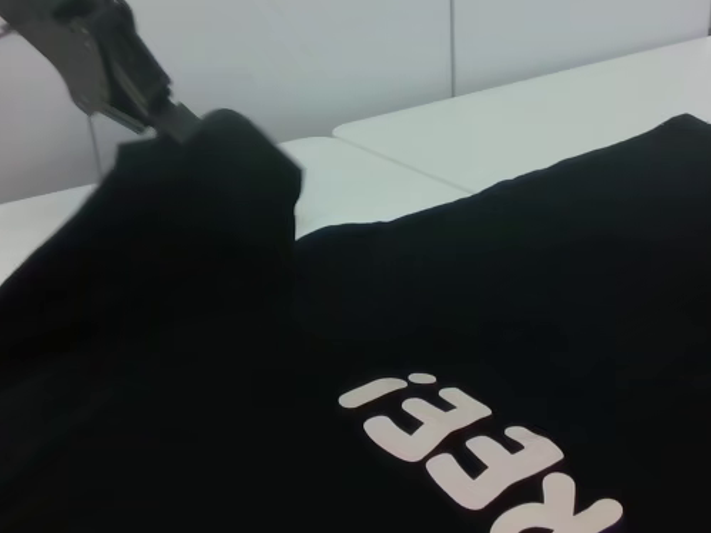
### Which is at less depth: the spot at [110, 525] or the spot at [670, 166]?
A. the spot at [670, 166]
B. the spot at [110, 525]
B

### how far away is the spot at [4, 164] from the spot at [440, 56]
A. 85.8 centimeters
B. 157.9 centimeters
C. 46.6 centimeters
C

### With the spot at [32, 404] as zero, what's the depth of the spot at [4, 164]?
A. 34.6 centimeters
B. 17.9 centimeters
A

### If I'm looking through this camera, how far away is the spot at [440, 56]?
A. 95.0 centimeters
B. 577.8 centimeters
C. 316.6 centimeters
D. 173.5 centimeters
A

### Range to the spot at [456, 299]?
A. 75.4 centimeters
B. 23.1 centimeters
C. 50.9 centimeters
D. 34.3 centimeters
C

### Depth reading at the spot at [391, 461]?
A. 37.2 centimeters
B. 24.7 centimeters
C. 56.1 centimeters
A

